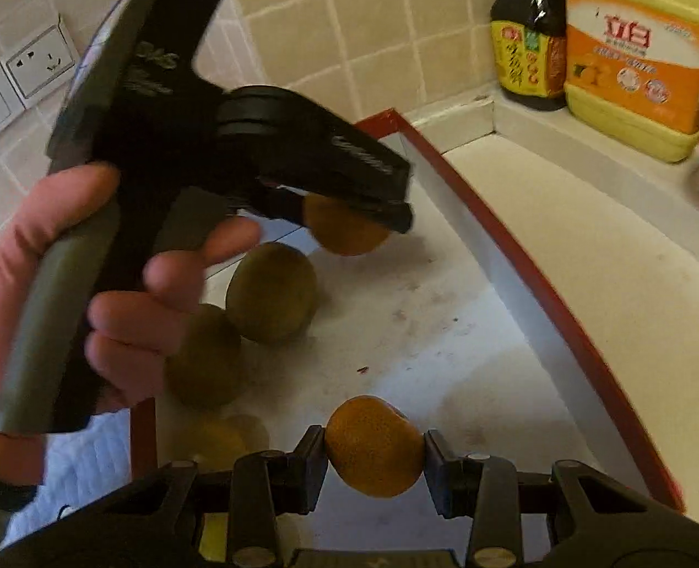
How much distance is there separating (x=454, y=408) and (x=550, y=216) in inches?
8.82

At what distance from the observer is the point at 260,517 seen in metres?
0.065

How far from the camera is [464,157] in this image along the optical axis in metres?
0.428

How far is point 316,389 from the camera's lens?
0.241 m

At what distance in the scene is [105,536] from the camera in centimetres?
5.1

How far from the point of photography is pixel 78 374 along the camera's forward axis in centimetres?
12.2

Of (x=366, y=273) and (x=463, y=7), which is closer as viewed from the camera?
(x=366, y=273)

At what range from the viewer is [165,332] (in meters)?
0.147

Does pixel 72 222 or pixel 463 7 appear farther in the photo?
pixel 463 7

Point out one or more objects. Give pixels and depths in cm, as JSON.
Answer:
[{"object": "small mandarin", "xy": [375, 447], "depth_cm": 11.5}]

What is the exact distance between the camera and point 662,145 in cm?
28.4

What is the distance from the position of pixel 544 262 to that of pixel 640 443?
21.6 centimetres

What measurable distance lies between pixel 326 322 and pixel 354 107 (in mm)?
221

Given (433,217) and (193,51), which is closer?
(193,51)

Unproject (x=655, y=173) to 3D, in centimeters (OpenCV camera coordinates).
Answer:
(27.1, -11.0, 29.2)

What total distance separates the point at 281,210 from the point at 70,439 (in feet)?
0.866

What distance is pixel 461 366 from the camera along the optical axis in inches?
8.68

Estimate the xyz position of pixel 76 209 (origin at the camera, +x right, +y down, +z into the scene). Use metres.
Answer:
(-0.090, -0.027, 0.114)
